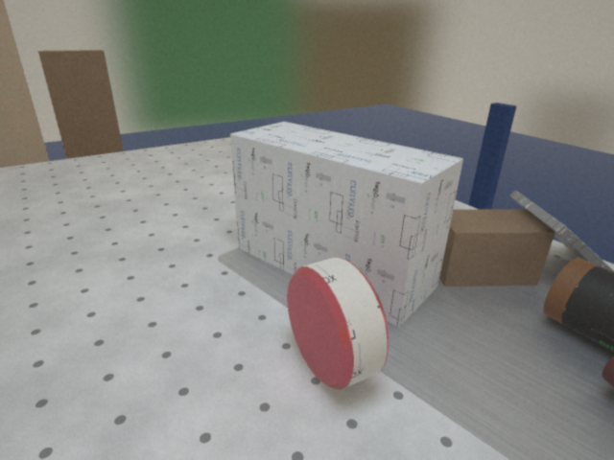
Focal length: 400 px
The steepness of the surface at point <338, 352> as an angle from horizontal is 89 deg.
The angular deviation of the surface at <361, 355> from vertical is 10 deg.
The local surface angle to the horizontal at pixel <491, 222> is 0 deg.
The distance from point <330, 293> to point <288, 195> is 0.15 m.
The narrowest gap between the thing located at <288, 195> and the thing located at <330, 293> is 0.04 m.
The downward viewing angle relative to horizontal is 27 deg.
